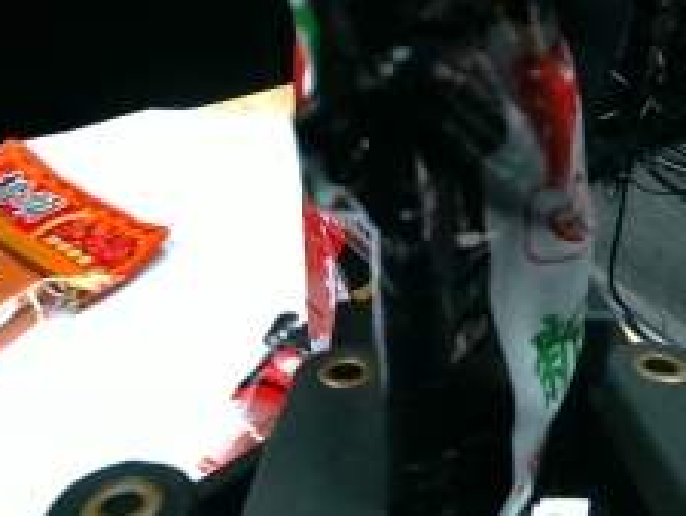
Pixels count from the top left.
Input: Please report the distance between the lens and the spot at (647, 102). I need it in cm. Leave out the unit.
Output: 175.1
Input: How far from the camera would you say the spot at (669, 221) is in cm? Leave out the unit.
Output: 162.6
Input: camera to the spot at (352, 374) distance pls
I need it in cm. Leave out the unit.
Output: 7.8
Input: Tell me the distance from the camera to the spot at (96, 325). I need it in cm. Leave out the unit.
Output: 44.4
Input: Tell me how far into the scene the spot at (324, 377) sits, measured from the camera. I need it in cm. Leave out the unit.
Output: 7.7
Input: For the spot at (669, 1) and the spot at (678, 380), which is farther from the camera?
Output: spot at (669, 1)
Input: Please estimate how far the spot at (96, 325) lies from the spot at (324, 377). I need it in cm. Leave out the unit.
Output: 40.0
